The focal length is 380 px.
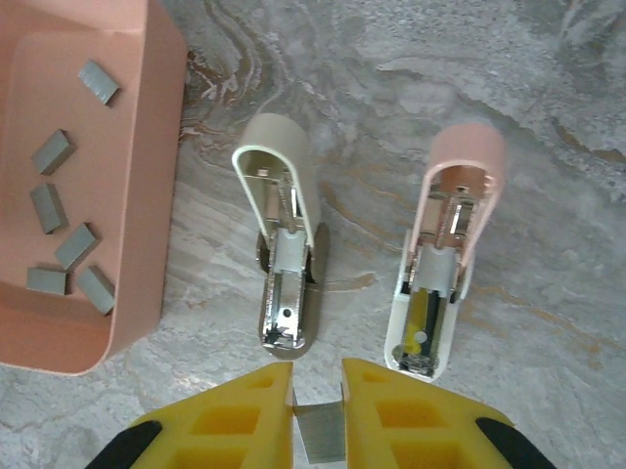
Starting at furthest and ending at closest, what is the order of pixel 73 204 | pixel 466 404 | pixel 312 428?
pixel 73 204
pixel 312 428
pixel 466 404

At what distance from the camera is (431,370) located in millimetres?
158

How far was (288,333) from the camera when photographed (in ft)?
0.564

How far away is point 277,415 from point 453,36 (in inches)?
6.97

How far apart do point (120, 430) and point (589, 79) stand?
0.933ft

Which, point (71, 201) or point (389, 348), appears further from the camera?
point (71, 201)

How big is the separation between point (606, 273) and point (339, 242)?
11.3 centimetres

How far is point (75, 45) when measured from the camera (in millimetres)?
215

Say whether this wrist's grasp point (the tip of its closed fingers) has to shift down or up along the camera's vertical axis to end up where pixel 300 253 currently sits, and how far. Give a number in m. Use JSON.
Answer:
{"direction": "up", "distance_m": 0.027}

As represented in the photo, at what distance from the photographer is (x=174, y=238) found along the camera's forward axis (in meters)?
0.201

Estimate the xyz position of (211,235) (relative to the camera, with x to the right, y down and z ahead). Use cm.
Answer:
(-5.3, 0.1, 19.7)

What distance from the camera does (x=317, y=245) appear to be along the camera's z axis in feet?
0.533

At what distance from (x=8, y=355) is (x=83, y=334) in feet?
0.107

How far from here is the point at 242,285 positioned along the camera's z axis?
0.192 metres

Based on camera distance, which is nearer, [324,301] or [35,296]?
[324,301]

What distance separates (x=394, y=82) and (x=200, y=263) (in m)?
0.131

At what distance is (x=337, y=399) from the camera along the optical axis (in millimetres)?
180

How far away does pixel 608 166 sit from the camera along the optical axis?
158 millimetres

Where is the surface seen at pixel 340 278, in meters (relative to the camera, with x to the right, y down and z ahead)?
(0.013, 0.021, 0.181)

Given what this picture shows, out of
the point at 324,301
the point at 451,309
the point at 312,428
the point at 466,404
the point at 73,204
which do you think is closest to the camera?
the point at 466,404

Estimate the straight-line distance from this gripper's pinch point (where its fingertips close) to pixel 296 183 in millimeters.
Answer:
63

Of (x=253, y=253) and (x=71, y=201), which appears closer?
(x=253, y=253)

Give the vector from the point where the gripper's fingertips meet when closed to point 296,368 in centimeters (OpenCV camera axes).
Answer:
(-1.0, 3.0, 9.2)

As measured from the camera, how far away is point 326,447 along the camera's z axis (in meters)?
0.096

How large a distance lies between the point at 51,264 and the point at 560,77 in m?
0.276

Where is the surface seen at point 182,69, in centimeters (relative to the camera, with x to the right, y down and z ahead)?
(-6.8, -8.5, 19.6)

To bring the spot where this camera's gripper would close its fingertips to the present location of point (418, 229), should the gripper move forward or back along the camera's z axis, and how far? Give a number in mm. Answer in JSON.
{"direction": "forward", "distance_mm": 43}
